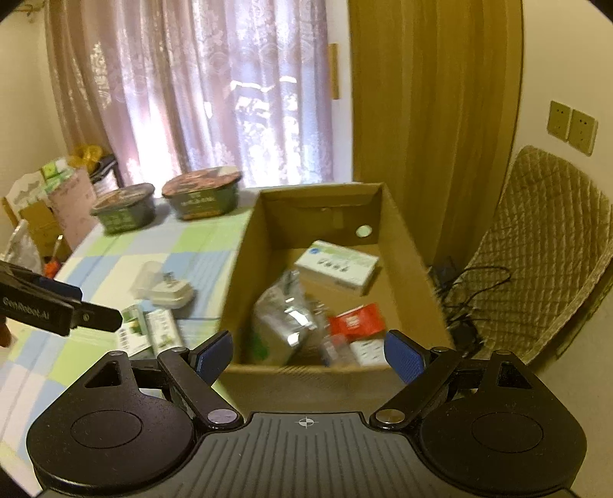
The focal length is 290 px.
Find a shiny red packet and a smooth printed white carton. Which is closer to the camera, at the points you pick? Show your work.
Shiny red packet: at (358, 320), depth: about 37.0 cm
Smooth printed white carton: at (337, 266), depth: about 46.6 cm
Depths: 37.0 < 46.6
Closer: shiny red packet
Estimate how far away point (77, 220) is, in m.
1.11
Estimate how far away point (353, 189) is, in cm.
46.3
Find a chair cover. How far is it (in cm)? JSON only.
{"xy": [536, 244], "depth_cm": 52.2}
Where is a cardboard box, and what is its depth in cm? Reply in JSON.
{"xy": [245, 244], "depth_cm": 37.5}
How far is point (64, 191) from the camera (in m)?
1.00
